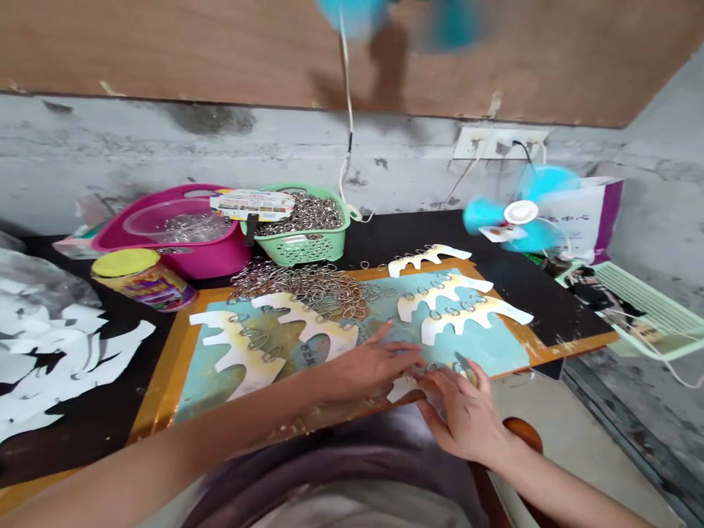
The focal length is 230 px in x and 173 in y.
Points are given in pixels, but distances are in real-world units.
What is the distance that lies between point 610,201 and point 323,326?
0.845 meters

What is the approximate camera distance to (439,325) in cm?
37.9

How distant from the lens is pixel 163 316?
1.585 ft

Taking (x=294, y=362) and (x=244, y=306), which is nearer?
(x=294, y=362)

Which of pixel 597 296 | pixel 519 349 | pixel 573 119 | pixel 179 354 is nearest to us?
pixel 519 349

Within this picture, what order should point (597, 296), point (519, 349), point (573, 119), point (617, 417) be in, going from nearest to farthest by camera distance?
point (519, 349) < point (597, 296) < point (573, 119) < point (617, 417)

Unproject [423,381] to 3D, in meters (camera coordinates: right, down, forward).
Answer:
(0.100, 0.214, 0.299)

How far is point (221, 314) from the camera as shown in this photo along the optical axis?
0.430 m

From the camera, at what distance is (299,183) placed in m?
0.590

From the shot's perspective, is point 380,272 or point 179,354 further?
point 380,272

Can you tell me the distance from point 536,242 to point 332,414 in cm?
72.8

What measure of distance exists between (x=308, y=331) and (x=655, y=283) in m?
1.044

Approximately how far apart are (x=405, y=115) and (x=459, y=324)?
1.859ft

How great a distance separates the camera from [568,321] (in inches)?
14.61

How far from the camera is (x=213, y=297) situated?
471 mm

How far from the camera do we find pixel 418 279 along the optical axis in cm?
47.4

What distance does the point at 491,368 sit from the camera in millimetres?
320

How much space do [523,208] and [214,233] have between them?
2.238ft

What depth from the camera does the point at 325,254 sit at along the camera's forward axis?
0.500m

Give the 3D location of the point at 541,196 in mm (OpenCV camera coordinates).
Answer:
(571, -274, 603)

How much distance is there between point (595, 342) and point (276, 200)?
0.732m

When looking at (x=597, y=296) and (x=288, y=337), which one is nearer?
(x=288, y=337)

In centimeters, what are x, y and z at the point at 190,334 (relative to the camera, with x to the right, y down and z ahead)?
(-24.7, 14.8, 41.2)
